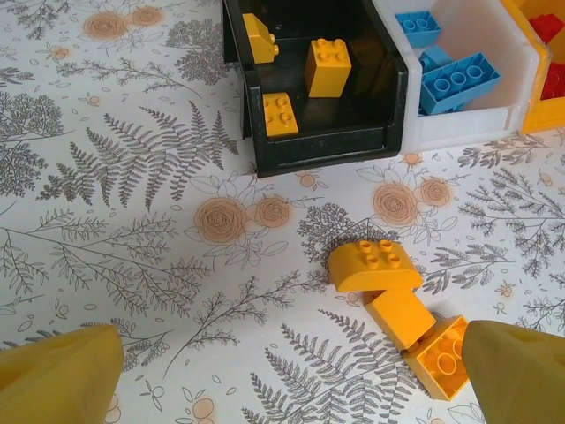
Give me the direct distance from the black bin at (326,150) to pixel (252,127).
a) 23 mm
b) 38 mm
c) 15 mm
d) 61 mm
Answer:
d
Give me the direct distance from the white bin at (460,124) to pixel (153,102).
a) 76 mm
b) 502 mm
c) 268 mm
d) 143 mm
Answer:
c
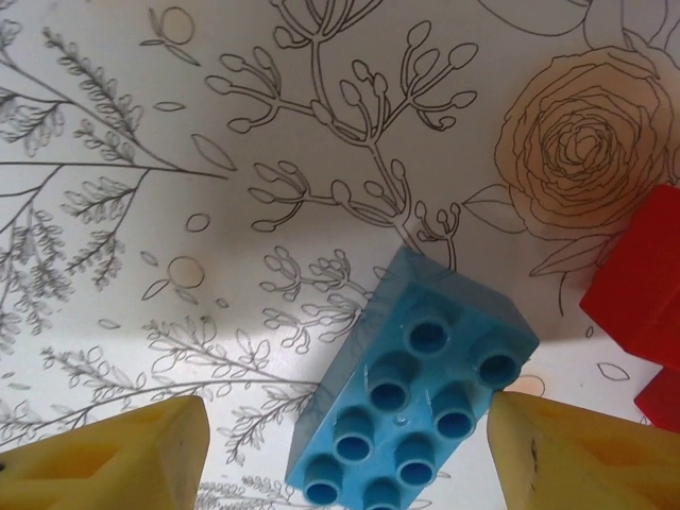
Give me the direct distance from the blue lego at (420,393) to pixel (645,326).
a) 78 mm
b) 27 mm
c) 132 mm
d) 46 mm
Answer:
d
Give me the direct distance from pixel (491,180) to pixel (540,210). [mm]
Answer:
14 mm
